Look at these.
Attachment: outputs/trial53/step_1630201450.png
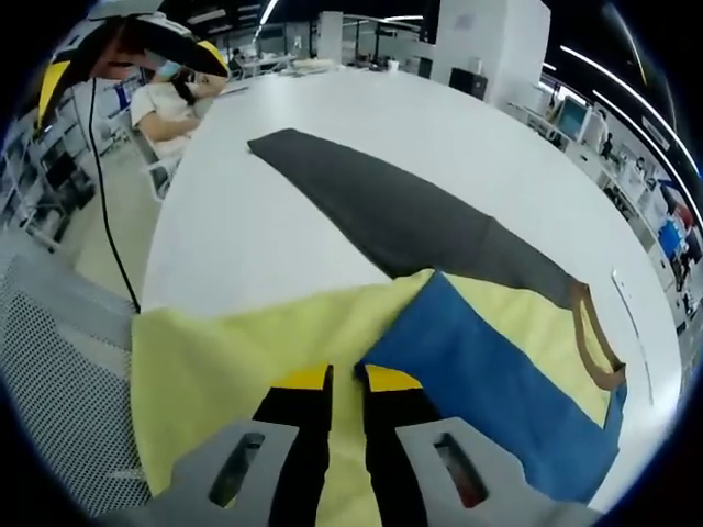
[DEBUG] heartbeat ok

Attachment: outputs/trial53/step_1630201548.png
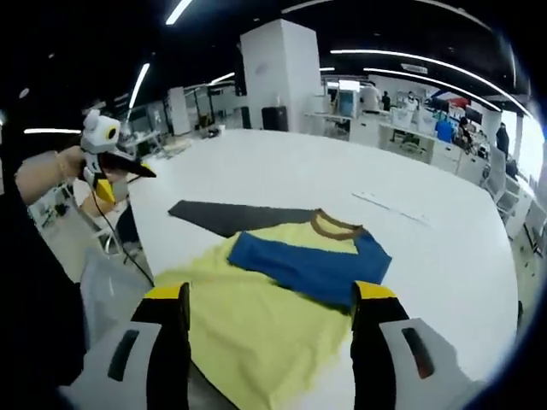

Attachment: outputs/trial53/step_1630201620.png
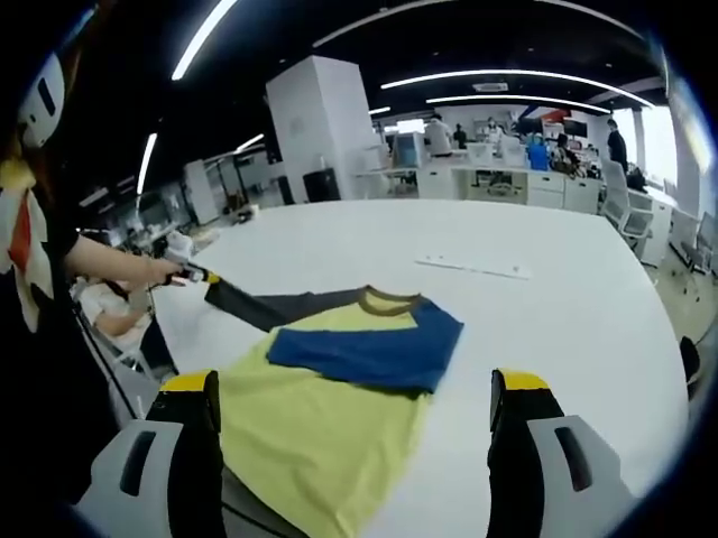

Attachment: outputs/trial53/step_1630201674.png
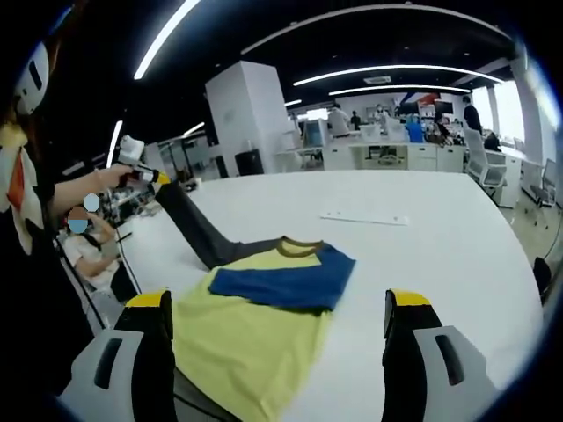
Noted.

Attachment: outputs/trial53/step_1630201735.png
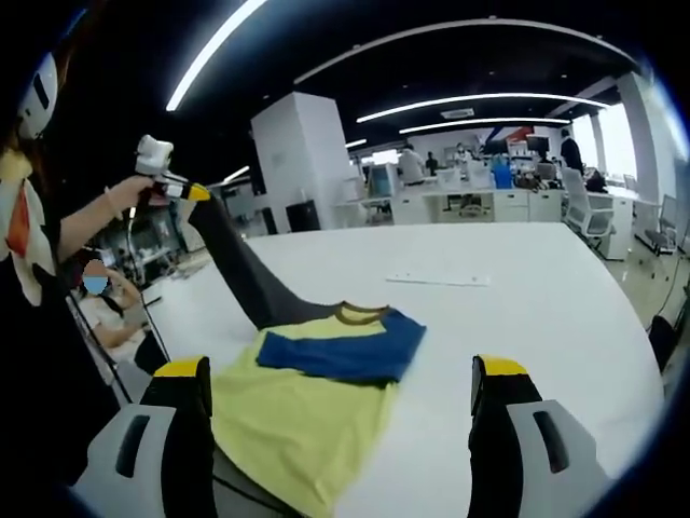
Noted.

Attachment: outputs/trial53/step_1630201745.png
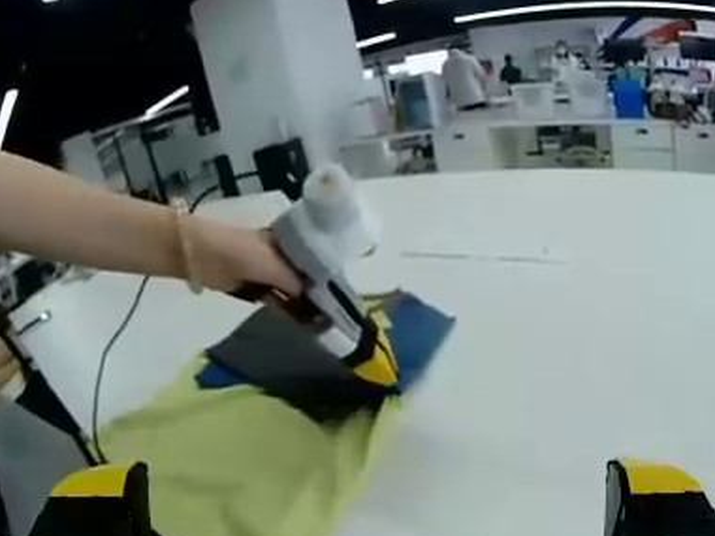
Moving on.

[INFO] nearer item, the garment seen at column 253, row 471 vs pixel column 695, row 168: The garment seen at column 253, row 471.
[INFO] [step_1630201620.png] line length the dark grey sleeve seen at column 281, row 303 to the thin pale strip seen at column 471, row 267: 47 cm.
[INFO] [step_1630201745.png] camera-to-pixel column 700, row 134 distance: 154 cm.
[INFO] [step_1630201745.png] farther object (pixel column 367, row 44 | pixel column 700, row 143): Pixel column 367, row 44.
